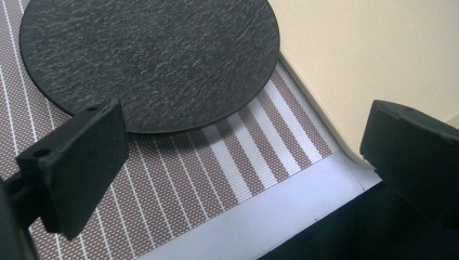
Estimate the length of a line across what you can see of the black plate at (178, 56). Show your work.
Actual size ≈ 18.5 cm
Edges: (26, 66), (274, 66)
Size in pixels = 274 - 26 = 248 px
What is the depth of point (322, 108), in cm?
19.9
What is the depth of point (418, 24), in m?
0.28
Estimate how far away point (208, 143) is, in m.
0.18
